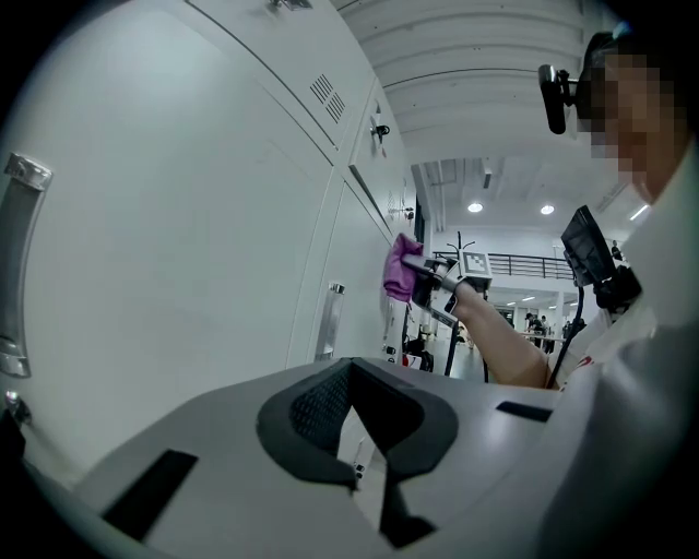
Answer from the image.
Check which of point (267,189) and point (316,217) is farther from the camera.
Point (316,217).

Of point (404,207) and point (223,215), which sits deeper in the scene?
Point (404,207).

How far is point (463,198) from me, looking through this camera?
428.1 cm.

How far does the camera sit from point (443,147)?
110.7 cm.

